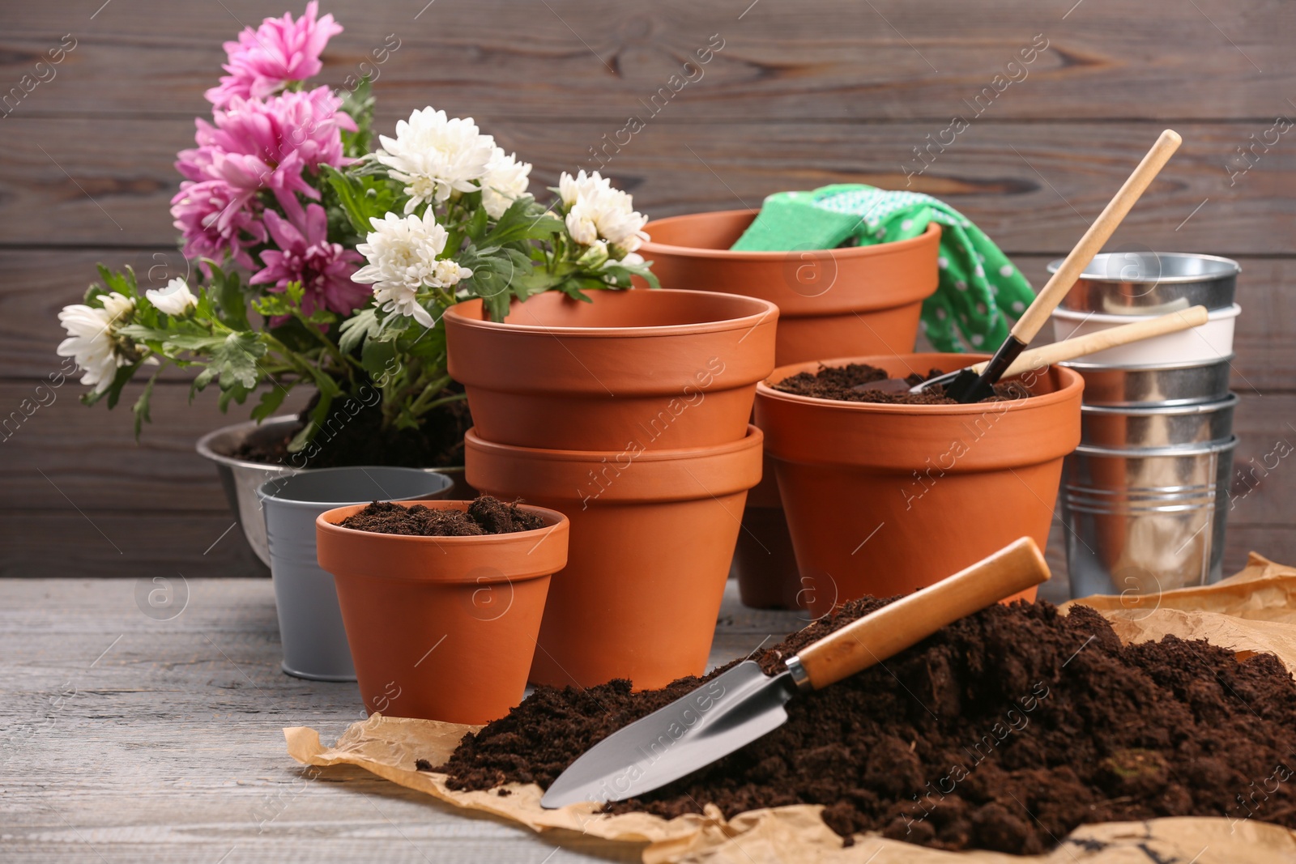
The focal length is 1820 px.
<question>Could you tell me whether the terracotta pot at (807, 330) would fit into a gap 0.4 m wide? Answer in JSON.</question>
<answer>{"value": true}</answer>
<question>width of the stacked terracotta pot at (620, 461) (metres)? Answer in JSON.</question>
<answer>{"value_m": 0.140}</answer>
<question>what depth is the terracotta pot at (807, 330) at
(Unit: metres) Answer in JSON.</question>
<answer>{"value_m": 0.991}</answer>
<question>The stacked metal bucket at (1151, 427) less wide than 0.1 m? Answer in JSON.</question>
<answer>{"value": true}</answer>
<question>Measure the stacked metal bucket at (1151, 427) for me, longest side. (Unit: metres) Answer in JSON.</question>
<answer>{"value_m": 0.186}</answer>
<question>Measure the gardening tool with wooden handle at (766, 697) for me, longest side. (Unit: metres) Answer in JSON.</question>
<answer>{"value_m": 0.234}</answer>
